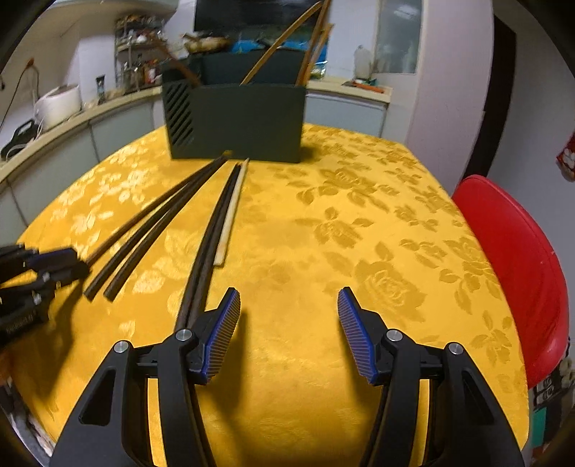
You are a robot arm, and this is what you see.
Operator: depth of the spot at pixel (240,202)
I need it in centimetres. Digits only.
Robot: 22.4
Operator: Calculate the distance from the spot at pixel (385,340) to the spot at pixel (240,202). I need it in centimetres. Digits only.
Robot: 19.1
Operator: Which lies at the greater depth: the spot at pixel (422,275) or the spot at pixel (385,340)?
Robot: spot at pixel (422,275)
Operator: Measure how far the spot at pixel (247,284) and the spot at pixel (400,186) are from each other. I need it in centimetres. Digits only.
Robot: 26.0
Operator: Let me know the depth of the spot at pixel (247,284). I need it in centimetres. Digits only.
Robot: 15.0
